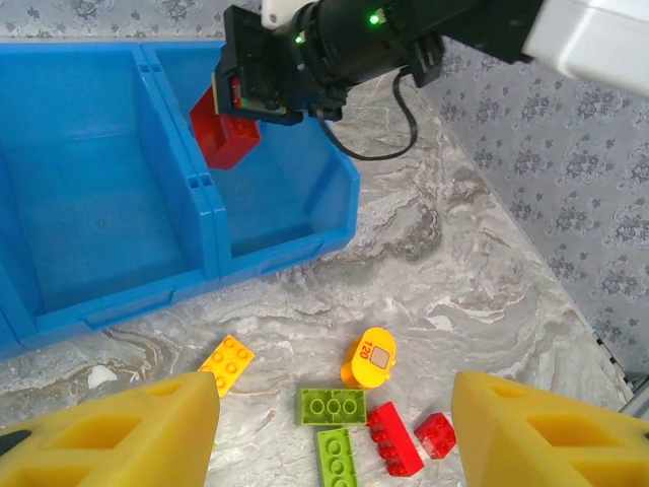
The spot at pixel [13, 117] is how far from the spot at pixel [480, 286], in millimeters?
approx. 557 mm
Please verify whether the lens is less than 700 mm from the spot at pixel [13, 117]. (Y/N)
Y
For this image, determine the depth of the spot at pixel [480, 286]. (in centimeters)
approx. 53.4 cm
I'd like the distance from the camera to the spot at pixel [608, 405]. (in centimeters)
approx. 51.0 cm
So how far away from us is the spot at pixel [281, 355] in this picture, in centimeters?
approx. 39.8 cm
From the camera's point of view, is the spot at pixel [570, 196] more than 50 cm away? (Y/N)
Y
